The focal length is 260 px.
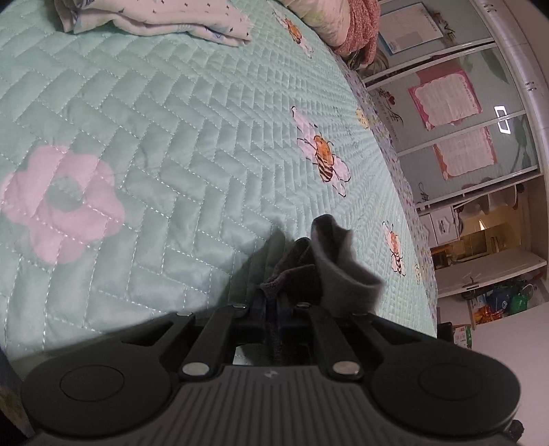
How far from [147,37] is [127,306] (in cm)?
18.0

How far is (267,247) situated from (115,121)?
12.5 cm

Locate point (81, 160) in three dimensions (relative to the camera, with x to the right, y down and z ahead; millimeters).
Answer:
(-82, -31, 85)

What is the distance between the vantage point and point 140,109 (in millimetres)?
117

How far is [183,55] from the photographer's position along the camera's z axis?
0.517 feet

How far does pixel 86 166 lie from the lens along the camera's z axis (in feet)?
0.286

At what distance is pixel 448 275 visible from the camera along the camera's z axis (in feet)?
8.652

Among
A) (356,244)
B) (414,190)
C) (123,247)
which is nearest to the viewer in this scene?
(123,247)

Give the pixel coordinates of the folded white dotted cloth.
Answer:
(161,17)

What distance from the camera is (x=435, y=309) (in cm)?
122.7

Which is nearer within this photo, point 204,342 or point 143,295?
point 204,342

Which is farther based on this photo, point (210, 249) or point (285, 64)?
point (285, 64)

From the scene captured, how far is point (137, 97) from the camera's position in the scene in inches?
4.60

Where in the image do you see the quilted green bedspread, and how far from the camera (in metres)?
(164,113), 0.131 metres

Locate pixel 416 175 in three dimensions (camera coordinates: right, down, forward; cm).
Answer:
(140.9, -53.8, 211.4)

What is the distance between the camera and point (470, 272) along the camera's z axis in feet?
7.722

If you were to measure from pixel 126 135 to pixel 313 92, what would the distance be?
1.228 ft

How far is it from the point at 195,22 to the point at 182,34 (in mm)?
16

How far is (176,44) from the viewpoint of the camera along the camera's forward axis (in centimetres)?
15.3
